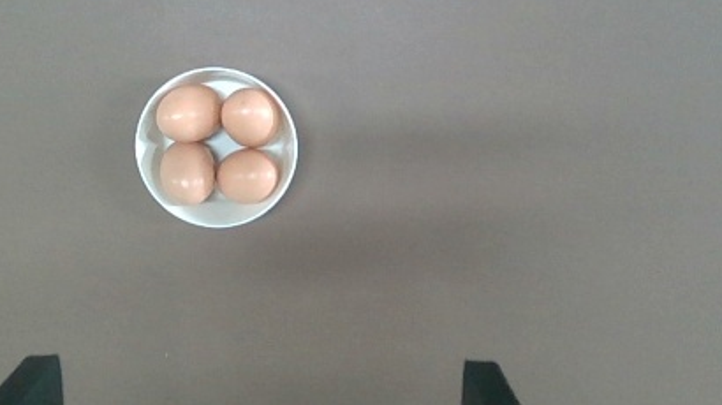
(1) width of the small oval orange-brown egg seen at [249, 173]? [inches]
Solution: 1.8 inches
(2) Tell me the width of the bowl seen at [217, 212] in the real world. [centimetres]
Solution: 12.0 centimetres
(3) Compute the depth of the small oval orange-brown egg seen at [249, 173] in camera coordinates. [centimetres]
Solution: 50.3 centimetres
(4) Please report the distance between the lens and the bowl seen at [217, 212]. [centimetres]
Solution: 51.5 centimetres
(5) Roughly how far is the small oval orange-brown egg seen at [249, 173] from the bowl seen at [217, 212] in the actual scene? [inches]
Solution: 1.6 inches
